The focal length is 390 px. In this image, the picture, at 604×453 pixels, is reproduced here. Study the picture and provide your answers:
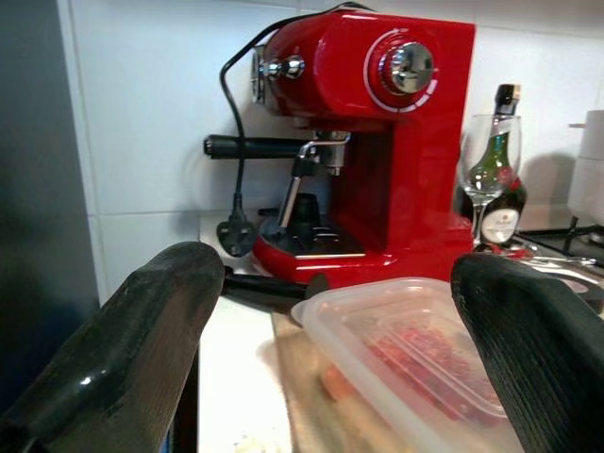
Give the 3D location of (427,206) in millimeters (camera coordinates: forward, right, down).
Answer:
(426, 136, -21)

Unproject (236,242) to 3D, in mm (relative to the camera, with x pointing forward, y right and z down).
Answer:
(440, -78, 20)

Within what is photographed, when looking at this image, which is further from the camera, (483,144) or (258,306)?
(483,144)

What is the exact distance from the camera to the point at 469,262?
9.7 centimetres

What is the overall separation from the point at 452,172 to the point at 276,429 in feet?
1.05

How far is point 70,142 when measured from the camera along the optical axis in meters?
0.44

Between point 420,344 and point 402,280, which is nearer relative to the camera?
point 420,344

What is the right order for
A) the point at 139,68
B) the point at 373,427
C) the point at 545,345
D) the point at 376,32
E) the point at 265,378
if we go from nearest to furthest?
1. the point at 545,345
2. the point at 373,427
3. the point at 265,378
4. the point at 376,32
5. the point at 139,68

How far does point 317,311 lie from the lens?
265 mm

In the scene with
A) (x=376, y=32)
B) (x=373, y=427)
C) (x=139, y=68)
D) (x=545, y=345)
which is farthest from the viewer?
(x=139, y=68)

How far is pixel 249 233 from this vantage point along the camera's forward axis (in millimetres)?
444

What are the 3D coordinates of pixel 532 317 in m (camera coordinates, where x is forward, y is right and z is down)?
(0.070, 0.042, 0.017)

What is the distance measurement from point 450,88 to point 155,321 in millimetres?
402

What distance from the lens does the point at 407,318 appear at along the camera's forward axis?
269 millimetres

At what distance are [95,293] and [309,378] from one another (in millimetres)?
337

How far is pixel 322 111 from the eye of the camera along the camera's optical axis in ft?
1.24

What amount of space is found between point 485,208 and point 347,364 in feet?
1.42

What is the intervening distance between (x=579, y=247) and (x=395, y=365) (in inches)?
20.24

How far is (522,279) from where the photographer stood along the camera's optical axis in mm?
76

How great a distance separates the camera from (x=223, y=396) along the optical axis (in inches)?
10.27

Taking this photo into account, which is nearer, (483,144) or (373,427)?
(373,427)

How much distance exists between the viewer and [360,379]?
0.20 m

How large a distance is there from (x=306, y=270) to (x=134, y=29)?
1.256 ft
